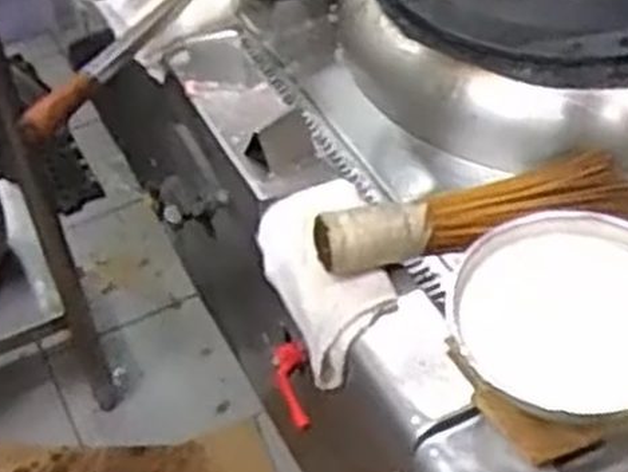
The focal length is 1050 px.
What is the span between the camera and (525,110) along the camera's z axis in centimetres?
119.1

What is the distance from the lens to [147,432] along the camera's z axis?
5.654 ft

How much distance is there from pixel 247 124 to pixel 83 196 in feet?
3.989

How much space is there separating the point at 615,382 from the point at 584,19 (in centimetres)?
40.2

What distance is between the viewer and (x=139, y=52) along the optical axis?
105.0 centimetres

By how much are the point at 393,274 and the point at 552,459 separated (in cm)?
20.3

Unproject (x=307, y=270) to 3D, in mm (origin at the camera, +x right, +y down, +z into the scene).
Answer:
(-5, 27, 844)

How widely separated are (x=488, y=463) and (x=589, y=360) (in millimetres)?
101

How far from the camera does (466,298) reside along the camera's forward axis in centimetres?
72.5

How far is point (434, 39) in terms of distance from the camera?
3.185 ft

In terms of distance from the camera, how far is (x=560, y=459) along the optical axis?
0.708 m

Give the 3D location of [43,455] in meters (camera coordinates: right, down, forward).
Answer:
(-0.423, 0.343, 1.657)

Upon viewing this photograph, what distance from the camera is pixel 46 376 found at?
5.911 feet

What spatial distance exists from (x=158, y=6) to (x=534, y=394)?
58.5cm

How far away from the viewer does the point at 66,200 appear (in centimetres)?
209.8

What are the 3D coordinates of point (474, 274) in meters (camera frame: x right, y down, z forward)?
(0.111, 0.027, 0.727)

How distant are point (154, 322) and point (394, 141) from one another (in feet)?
3.205

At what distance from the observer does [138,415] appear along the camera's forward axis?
175.3 cm
